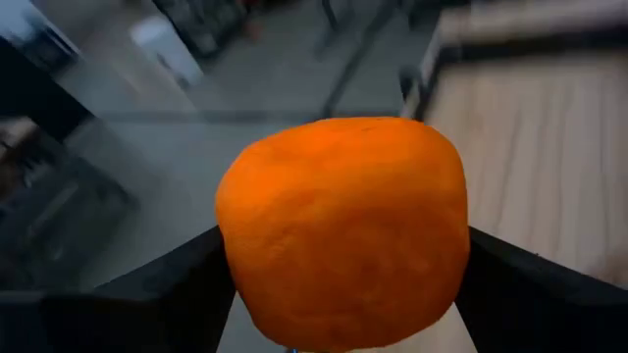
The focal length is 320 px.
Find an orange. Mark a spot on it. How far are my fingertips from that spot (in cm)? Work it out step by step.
Where the fingertips would meet: at (345, 234), depth: about 11.0 cm
Orange: at (343, 230), depth: about 7.5 cm
Ahead = object depth - fingertip depth = 7.5 - 11.0 = -3.5 cm
Right of the fingertips: about -0.4 cm
Down from the fingertips: about -0.7 cm
Total distance = sqrt(ahead^2 + right^2 + down^2) = sqrt((-3.5)^2 + (-0.4)^2 + (-0.7)^2) = 3.6 cm
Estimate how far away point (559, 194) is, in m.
0.36
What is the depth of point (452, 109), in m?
0.51
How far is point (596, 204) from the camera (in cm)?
34.0
